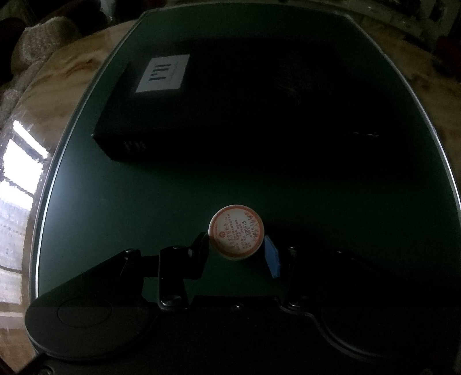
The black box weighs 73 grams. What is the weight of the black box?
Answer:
The black box weighs 73 grams.
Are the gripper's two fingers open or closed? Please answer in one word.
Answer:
Open
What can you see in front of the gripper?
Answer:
There is a black box with a pale label and a small round item with orange markings, both on a dark green surface.
How much jaw opening does the thing located at [236, 232] require (cm)? Leave out the unit.
Answer:
4
At what distance from the camera does the green mat located at [115, 184] appear (cm)? Leave out the unit.
Answer:
20
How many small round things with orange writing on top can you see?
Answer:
Just one
